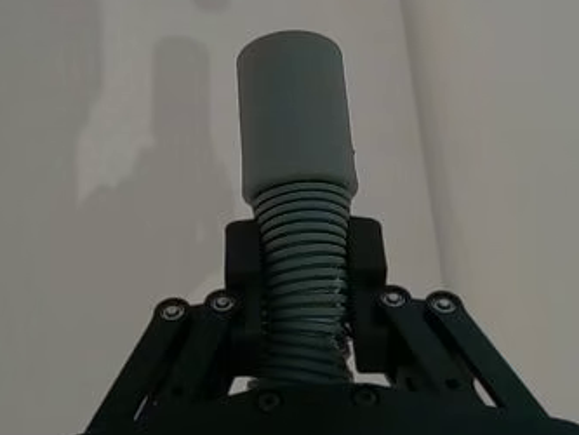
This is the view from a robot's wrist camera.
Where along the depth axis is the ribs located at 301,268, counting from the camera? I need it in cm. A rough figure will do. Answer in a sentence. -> The camera sees the ribs located at 301,268 at a depth of 16cm.
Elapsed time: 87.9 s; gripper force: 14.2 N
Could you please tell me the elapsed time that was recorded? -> 87.9 s
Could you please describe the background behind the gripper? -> It is a plain, pale surface in dim light, with soft shadows on the left.
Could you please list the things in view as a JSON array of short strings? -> ["grey cylindrical object with a ridged lower section", "black robot gripper", "pale background surface", "shadows"]
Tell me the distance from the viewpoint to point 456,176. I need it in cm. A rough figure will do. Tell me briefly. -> The scene depth at point 456,176 is 42cm.
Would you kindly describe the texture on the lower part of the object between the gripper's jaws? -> It has closely spaced, raised rings running around it, like a coil or screw thread.
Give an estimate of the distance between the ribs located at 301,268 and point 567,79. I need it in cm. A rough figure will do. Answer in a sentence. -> Taking depth into account, the ribs located at 301,268 and point 567,79 are 28cm apart.
